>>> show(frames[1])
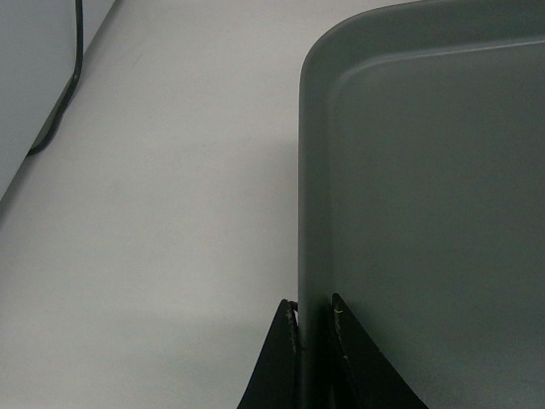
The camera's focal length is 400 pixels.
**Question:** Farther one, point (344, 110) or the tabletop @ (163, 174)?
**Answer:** tabletop @ (163, 174)

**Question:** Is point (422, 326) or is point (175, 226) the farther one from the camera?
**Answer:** point (175, 226)

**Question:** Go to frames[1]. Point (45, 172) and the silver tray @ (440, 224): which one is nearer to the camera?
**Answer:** silver tray @ (440, 224)

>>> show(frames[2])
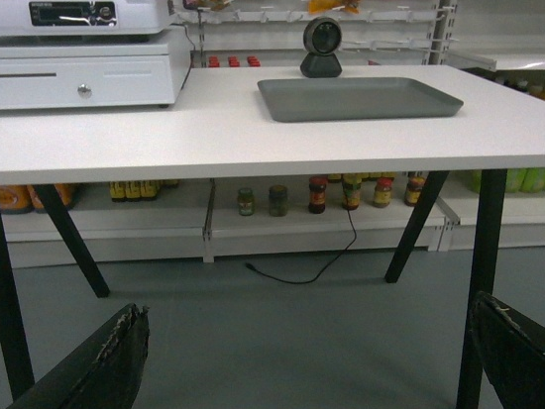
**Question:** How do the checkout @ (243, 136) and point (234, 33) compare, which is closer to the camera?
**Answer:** checkout @ (243, 136)

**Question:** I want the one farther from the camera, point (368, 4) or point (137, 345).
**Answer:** point (368, 4)

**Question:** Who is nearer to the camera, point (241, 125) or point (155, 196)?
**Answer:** point (241, 125)

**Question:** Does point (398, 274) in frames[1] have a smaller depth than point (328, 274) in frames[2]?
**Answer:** yes

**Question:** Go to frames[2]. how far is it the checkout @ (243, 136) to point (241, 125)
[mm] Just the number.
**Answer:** 56

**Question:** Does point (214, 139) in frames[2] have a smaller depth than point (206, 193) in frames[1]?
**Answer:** no

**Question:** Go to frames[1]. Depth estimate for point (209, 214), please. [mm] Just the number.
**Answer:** 217

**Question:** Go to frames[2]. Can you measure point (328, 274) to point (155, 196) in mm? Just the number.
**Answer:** 771

